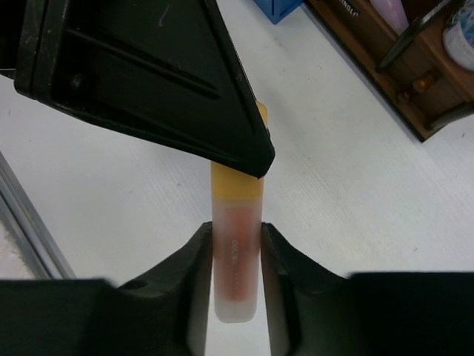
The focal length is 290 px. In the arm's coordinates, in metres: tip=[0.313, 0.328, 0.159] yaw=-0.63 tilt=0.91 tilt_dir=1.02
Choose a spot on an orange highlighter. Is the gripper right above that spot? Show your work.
Orange highlighter: pixel (238, 192)
Where the gripper would land: (236, 225)
Offset right in the picture ≈ 0.003 m
Offset up in the picture ≈ 0.016 m
Picture right, in the arm's axes = (cos(yaw), sin(yaw)) = (cos(-0.63), sin(-0.63)) = (0.808, -0.589)
Picture up, in the arm's axes = (-sin(yaw), cos(yaw)) = (0.589, 0.808)
Move = offset right × picture right + offset up × picture up = 0.003 × (0.808, -0.589) + 0.016 × (0.589, 0.808) = (0.012, 0.011) m
Goal = tip + move = (0.313, 0.328) + (0.012, 0.011) = (0.325, 0.339) m
Length of the move = √(0.012² + 0.011²) = 0.016 m
Lined up (within 0.02 m)? 0.016 < 0.02, so yes
